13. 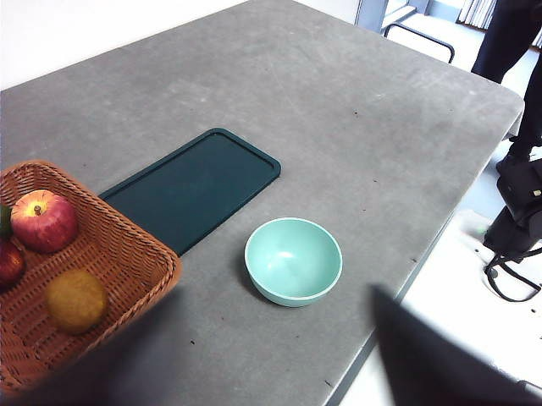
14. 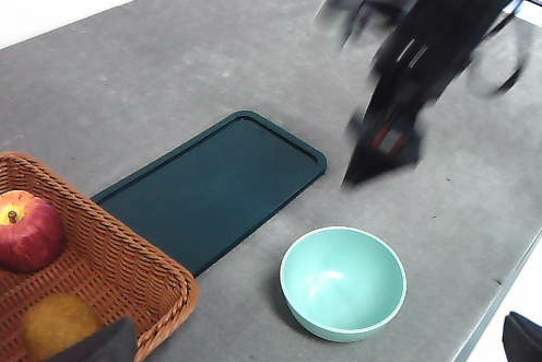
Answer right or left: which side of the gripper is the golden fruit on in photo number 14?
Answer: Left.
